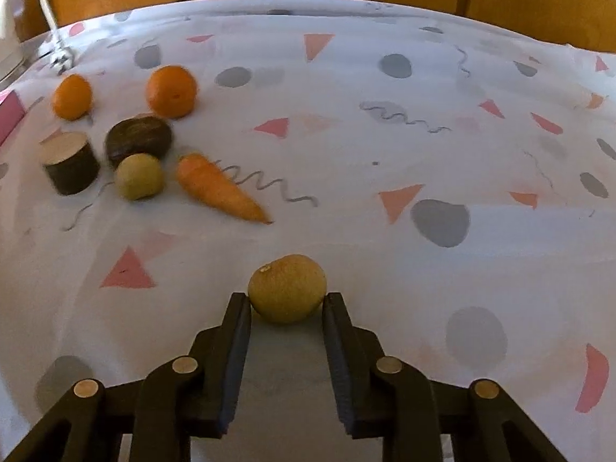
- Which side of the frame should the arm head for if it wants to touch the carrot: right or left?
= left
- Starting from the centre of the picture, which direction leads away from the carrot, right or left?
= right
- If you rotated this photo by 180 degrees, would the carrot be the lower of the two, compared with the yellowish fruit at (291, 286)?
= yes
